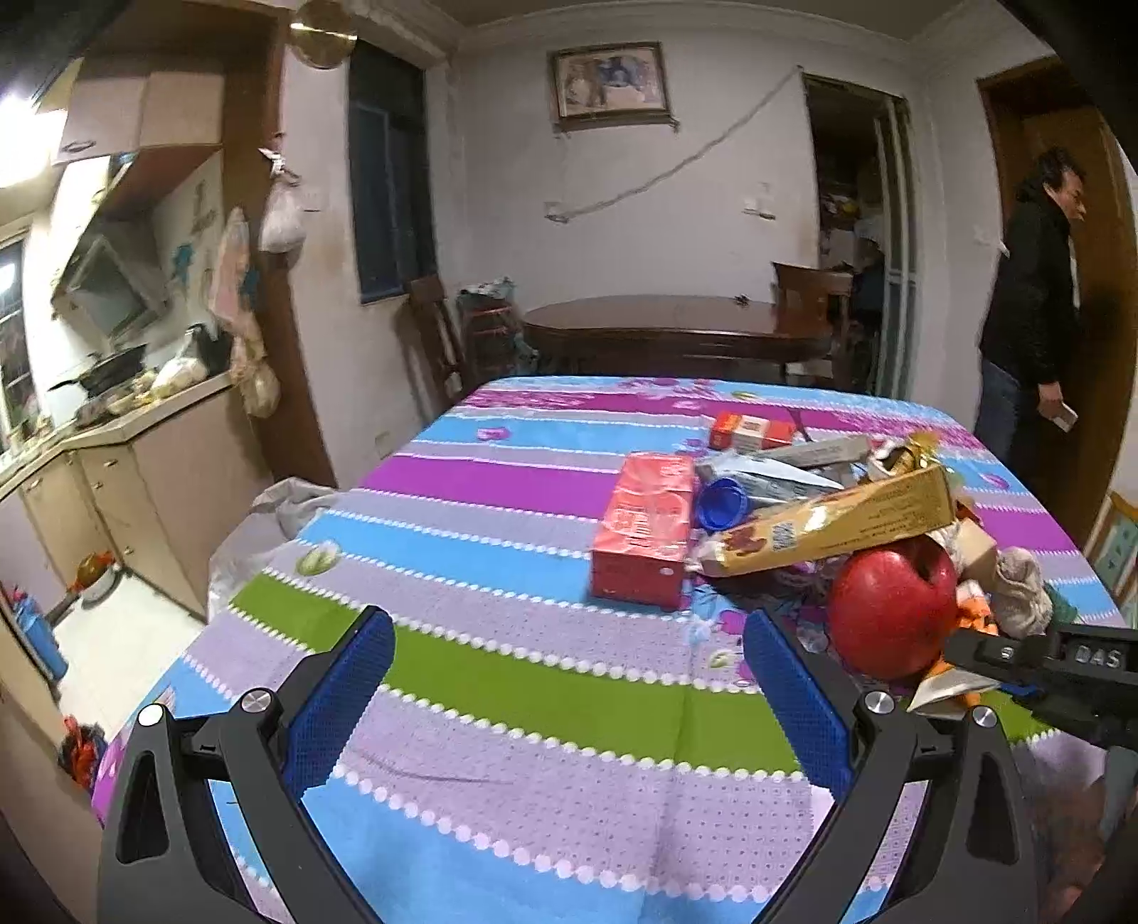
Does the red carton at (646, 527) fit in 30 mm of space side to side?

nope

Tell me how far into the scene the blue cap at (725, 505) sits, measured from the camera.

Depth: 307 mm.

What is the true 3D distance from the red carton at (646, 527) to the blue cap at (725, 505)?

Somewhere around 78 mm.

